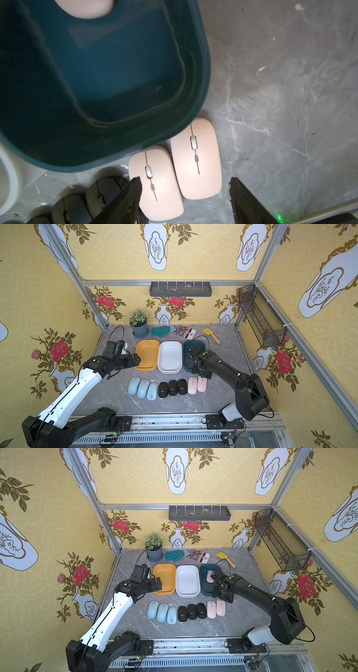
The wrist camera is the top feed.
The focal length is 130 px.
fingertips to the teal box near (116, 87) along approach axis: 0.081 m
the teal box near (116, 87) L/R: left
